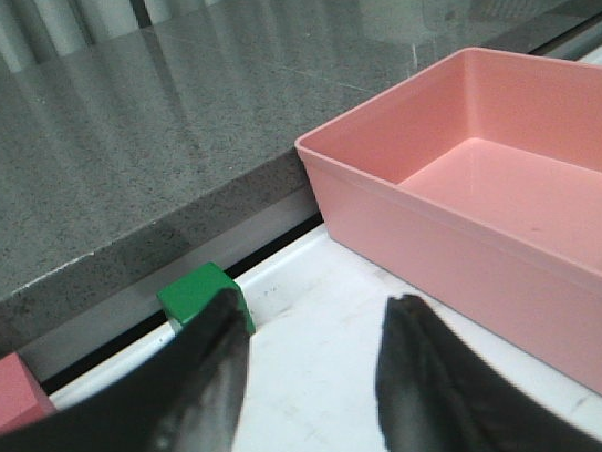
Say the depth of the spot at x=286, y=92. Close to 0.584 meters.
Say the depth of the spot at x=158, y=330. Close to 0.459 meters.
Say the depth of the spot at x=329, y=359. Close to 0.394 meters.
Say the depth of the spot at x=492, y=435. Close to 0.070 meters.
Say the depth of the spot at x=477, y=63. Close to 0.548 meters.
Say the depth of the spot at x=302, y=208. Close to 0.505 meters.
